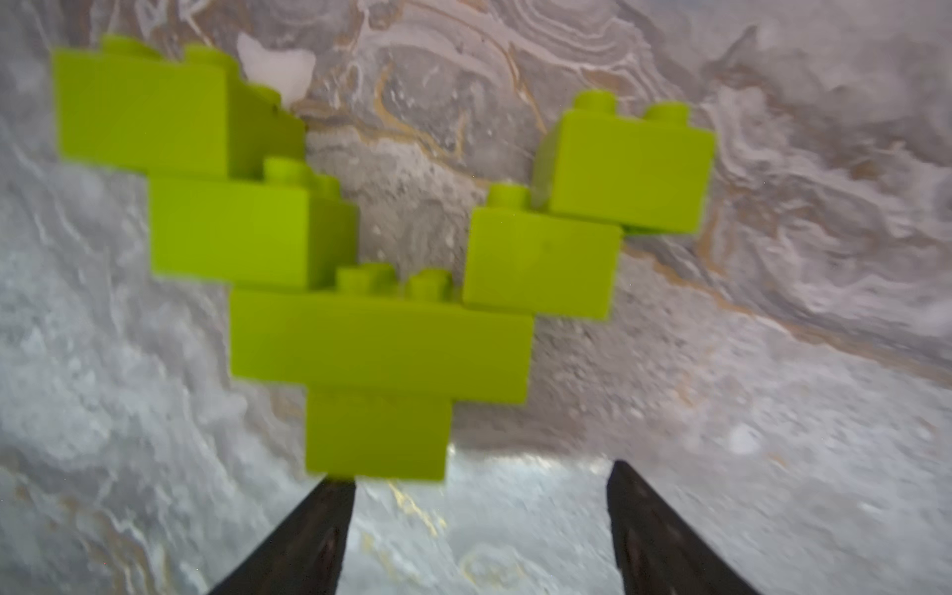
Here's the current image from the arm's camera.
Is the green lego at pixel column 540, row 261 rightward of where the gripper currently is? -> yes
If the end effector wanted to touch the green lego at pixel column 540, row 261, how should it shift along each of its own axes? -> right: 13 mm / up: 61 mm / forward: 5 mm
